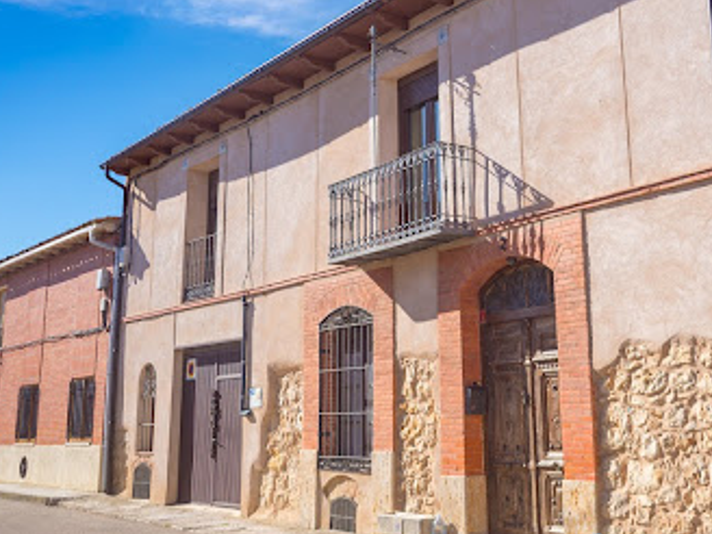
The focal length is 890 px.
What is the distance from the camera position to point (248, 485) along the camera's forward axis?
43.3 feet

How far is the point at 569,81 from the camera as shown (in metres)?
8.80

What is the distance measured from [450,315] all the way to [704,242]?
132 inches

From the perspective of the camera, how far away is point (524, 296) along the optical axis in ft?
31.2

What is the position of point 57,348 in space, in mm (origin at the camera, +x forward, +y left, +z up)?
(20216, 6211, -1680)

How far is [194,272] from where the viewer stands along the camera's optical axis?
15743 mm

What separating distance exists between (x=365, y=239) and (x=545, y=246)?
2672 millimetres

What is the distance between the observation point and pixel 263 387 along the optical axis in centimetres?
1319

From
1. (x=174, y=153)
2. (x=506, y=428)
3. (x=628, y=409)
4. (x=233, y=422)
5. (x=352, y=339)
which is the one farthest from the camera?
(x=174, y=153)

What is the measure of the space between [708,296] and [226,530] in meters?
7.30

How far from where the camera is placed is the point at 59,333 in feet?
66.6

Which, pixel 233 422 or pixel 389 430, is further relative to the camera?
pixel 233 422

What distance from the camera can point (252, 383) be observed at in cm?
1346

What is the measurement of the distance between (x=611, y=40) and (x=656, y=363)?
10.4 ft

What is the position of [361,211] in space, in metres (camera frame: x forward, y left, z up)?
(11.31, -0.08, 0.70)

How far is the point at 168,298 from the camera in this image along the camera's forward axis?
1617 centimetres

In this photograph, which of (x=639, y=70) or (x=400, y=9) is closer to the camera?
(x=639, y=70)

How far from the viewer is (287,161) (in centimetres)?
1337

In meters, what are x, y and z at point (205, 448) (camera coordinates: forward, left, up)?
(14.72, 2.30, -2.82)

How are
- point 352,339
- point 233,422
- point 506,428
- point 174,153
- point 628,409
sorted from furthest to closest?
1. point 174,153
2. point 233,422
3. point 352,339
4. point 506,428
5. point 628,409

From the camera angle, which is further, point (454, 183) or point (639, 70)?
point (454, 183)

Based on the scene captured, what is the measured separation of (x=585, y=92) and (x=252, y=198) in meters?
6.69

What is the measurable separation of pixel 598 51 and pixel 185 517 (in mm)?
8922
